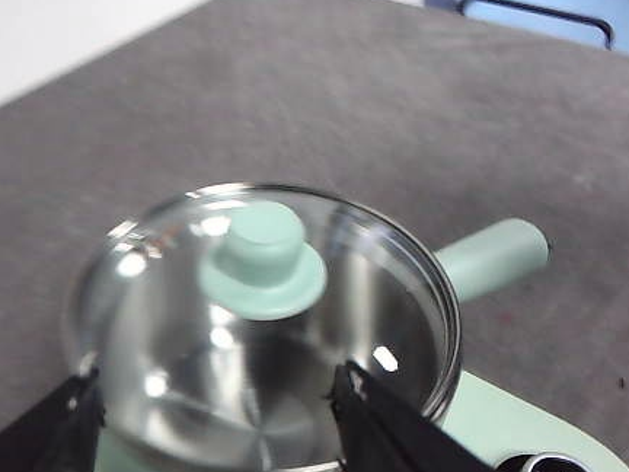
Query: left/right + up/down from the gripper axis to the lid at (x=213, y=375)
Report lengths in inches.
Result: 0.1 in to the left, then 3.6 in down
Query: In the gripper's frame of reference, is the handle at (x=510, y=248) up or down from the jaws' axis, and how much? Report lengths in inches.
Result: 2.2 in down
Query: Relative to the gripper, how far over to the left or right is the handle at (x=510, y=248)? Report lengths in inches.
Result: 5.8 in to the right
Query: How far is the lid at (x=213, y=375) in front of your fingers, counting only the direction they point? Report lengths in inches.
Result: 5.7 in
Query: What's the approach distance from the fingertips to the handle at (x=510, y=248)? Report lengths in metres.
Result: 0.206 m
